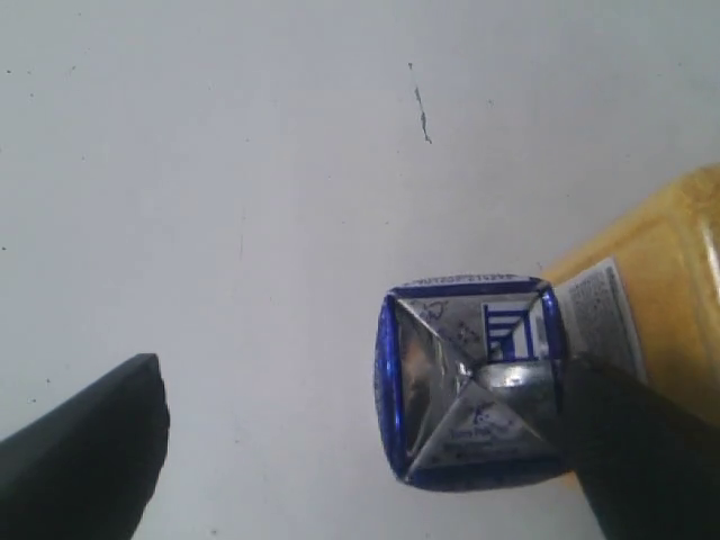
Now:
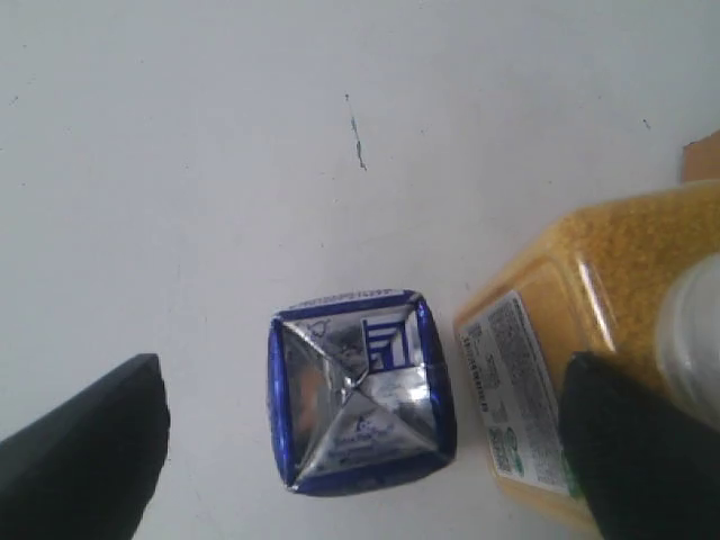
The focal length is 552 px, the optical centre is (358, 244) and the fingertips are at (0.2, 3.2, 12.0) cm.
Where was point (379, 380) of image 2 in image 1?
[499, 371]
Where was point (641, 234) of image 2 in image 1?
out of view
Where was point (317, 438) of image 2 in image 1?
[430, 427]
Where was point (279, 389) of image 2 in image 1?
[391, 370]
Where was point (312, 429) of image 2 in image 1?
[423, 416]
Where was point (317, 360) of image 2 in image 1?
[430, 344]
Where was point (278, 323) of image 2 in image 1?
[392, 300]
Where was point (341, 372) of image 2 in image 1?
[456, 359]
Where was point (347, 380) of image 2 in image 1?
[461, 367]
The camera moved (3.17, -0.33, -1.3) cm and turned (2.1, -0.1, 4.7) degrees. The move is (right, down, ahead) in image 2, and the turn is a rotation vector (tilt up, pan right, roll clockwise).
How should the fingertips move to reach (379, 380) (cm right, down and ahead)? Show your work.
Match in image 1: (499, 371)
Lens distortion: small
Corrected for the turn = (499, 371) rotated by (-2.1, 0.1, -4.7) degrees = (512, 380)
Parallax in x = 512 - 379 = 133 px
Pixels from centre = 512 - 358 = 154 px
Depth = (focal length · move right - pixels from centre · move ahead) / parallax = (552 · 3.17 - 154 · (-1.3)) / 133 = (1749.84 - (-200.2)) / 133 = 1950.04 / 133 = 14.7 cm
Right of the camera = (x - centre x) · depth / focal length = (379 - 358) · 14.7 / 552 = 0.6 cm
Down from the camera = (y - centre y) · depth / focal length = (380 - 244) · 14.7 / 552 = 3.6 cm
From the fingertips = (right, down, depth) - fingertips = (0.6, 3.6, 14.7) - (0.2, 3.2, 12.0) = (0.4, 0.4, 2.7) cm
Between the fingers? no
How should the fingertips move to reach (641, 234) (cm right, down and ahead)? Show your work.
Match in image 1: out of view, so can't triangulate
Estimated depth ≈ 11.9 cm
Right of the camera = (x - centre x) · depth / focal length = (641 - 358) · 11.9 / 552 = 6.1 cm
Down from the camera = (y - centre y) · depth / focal length = (234 - 244) · 11.9 / 552 = -0.2 cm
From the fingertips = (right, down, depth) - fingertips = (6.1, -0.2, 11.9) - (0.2, 3.2, 12.0) = (5.9, -3.4, -0.1) cm
Between the fingers? no
